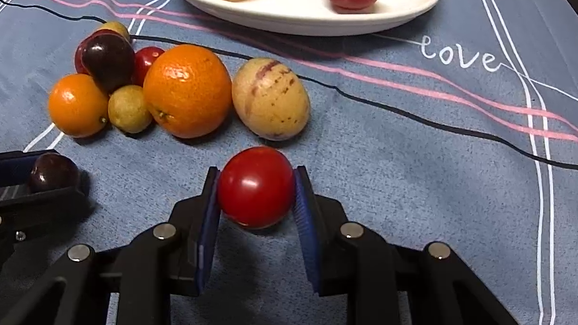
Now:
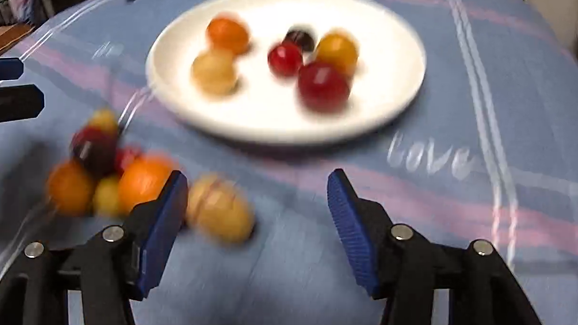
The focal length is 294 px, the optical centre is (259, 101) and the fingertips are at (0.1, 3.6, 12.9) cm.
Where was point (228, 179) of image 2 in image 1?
[279, 63]
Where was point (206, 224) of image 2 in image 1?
[263, 108]
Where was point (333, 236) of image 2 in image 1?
[390, 122]
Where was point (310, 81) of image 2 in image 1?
out of view
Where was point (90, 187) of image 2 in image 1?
[102, 101]
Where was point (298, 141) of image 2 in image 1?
[336, 30]
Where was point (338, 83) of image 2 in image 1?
out of view
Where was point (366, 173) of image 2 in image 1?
[405, 67]
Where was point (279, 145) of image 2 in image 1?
[316, 35]
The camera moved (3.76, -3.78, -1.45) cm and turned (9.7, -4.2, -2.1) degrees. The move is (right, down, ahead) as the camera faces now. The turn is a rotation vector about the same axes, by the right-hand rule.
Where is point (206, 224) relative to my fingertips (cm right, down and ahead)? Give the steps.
Same point in image 1: (263, 108)
Lens distortion: small
Without the rotation = (263, 108) rotated by (-9.7, 4.2, 2.1) degrees = (284, 159)
Parallax in x = 284 - 206 = 78 px
Pixels from centre = 284 - 259 = 25 px
Depth = (focal length * move right - pixels from centre * move ahead) / parallax = (294 * 3.76 - 25 * (-1.45)) / 78 = (1105.44 - (-36.25)) / 78 = 1141.69 / 78 = 14.6 cm
Right of the camera ≈ -2.9 cm
Down from the camera ≈ 6.6 cm
From the fingertips = (right, down, depth) - fingertips = (-2.9, 6.6, 14.6) - (0.1, 3.6, 12.9) = (-3.0, 3.0, 1.7) cm
Between the fingers? no
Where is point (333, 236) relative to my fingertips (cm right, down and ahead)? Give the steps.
Same point in image 1: (390, 122)
Lens distortion: significant, but it mostly cancels in the depth
Without the rotation = (390, 122) rotated by (-9.7, 4.2, 2.1) degrees = (419, 181)
Parallax in x = 419 - 333 = 86 px
Pixels from centre = 419 - 259 = 160 px
Depth = (focal length * move right - pixels from centre * move ahead) / parallax = (294 * 3.76 - 160 * (-1.45)) / 86 = (1105.44 - (-232)) / 86 = 1337.44 / 86 = 15.6 cm
Right of the camera ≈ 4.4 cm
Down from the camera ≈ 7.9 cm
From the fingertips = (right, down, depth) - fingertips = (4.4, 7.9, 15.6) - (0.1, 3.6, 12.9) = (4.3, 4.3, 2.7) cm
Between the fingers? no
